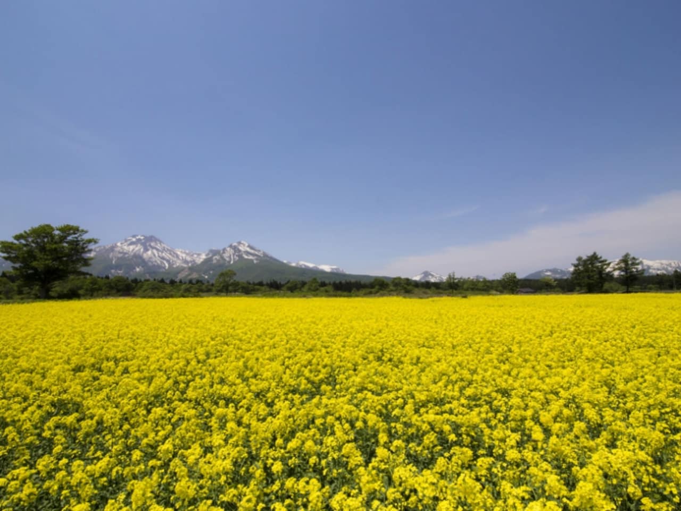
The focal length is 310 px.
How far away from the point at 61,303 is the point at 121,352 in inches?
1125

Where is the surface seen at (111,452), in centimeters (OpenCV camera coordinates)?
(-386, 333, 518)

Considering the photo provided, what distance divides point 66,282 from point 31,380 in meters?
51.7

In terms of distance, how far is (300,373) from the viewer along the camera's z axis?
9.27m

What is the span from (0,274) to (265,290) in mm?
61824

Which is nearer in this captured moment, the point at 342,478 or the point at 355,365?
the point at 342,478

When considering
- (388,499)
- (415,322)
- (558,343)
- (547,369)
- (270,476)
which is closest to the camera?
(388,499)

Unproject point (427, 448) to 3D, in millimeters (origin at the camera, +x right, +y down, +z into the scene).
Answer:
(1534, 3410, 5402)

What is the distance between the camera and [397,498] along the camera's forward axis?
156 inches

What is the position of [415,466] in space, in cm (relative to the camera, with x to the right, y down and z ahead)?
(117, 331, 481)

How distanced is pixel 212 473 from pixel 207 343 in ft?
30.1

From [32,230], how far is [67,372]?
52.2 meters

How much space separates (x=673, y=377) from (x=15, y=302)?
179ft

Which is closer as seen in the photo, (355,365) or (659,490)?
(659,490)

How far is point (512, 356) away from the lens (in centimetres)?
1044

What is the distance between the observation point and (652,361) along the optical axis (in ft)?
31.8

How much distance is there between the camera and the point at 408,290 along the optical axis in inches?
2940

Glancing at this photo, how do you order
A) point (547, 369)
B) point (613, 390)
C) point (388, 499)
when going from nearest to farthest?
1. point (388, 499)
2. point (613, 390)
3. point (547, 369)

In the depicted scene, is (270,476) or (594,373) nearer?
(270,476)

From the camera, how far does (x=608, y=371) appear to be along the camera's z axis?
8.37 m

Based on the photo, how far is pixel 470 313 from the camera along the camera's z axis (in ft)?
69.2

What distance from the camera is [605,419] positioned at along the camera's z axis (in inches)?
229

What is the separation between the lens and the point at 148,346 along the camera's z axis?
11969 millimetres
